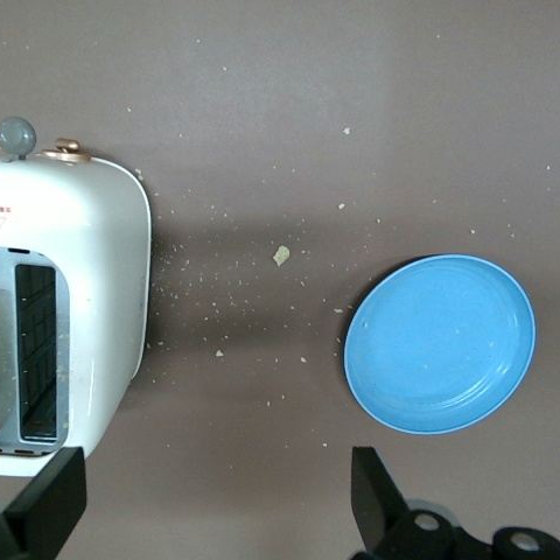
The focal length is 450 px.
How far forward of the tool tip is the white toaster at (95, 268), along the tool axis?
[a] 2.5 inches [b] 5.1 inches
[b]
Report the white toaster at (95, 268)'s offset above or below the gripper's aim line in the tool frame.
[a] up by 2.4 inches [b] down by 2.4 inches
[a]
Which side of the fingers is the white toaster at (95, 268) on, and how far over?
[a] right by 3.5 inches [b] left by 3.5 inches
[b]
